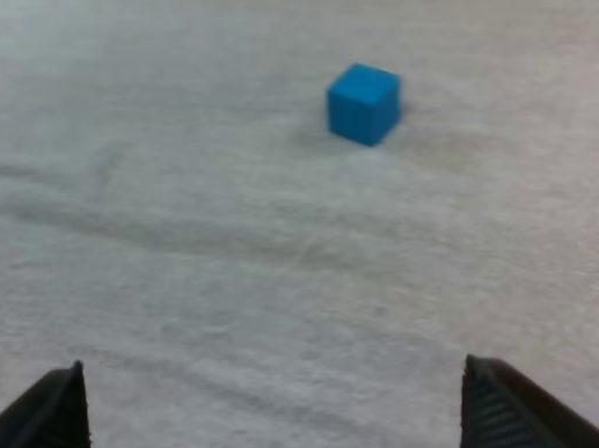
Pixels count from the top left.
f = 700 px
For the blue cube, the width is 5.2 cm.
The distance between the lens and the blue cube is 49.5 cm.
